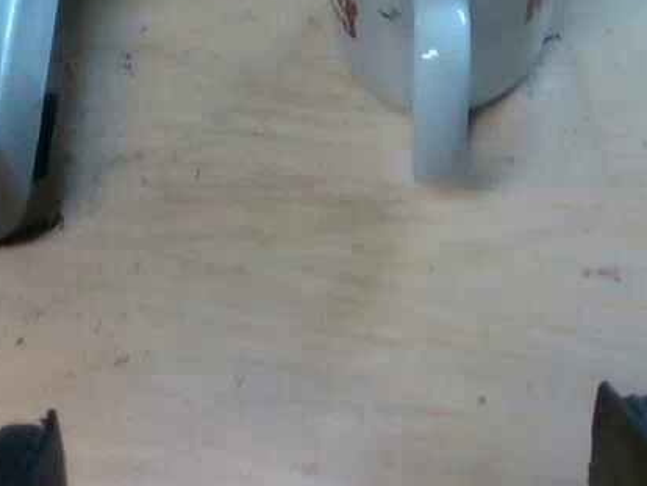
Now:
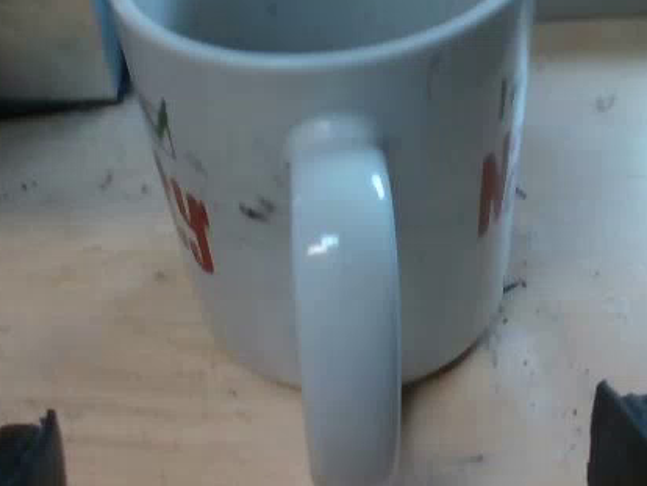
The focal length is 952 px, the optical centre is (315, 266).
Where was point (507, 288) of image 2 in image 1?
[545, 39]
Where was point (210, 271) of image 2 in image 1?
[353, 37]
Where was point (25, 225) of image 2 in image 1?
out of view
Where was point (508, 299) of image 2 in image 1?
[545, 48]
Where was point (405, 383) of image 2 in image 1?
[470, 111]
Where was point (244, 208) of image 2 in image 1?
[381, 12]
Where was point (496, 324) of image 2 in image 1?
[534, 67]
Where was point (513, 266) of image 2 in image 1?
[553, 23]
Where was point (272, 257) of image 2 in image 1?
[395, 39]
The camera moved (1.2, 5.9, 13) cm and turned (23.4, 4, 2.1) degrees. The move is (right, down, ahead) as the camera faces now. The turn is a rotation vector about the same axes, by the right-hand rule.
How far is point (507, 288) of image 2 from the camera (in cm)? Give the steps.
Same point in image 1: (545, 39)
Lens distortion: small
With the camera's turn undone = (545, 39) rotated by (-23.4, -4, -2.1) degrees = (471, 427)
Disparity in y = 427 - 288 = 139 px
Pixels from centre = 427 - 266 = 161 px
Depth = (focal length * move down - pixels from centre * move ahead) / disparity = (952 * 5.9 - 161 * 13) / 139 = (5616.8 - 2093) / 139 = 3523.8 / 139 = 25.4 cm
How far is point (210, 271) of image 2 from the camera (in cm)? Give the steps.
Same point in image 1: (353, 37)
Lens distortion: small
With the camera's turn undone = (353, 37) rotated by (-23.4, -4, -2.1) degrees = (284, 432)
Disparity in y = 432 - 271 = 161 px
Pixels from centre = 432 - 266 = 166 px
Depth = (focal length * move down - pixels from centre * move ahead) / disparity = (952 * 5.9 - 166 * 13) / 161 = (5616.8 - 2158) / 161 = 3458.8 / 161 = 21.5 cm
